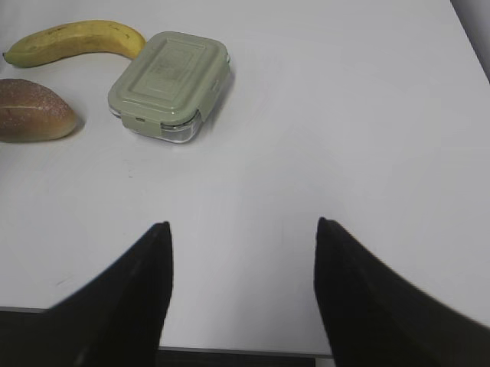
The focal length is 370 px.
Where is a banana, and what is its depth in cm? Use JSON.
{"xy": [73, 39], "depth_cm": 50.1}
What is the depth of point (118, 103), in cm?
39.2
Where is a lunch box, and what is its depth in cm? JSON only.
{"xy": [170, 85], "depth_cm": 40.4}
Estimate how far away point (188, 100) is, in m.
0.393
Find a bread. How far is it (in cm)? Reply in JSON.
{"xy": [34, 110], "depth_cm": 39.9}
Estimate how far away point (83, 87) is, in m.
0.488
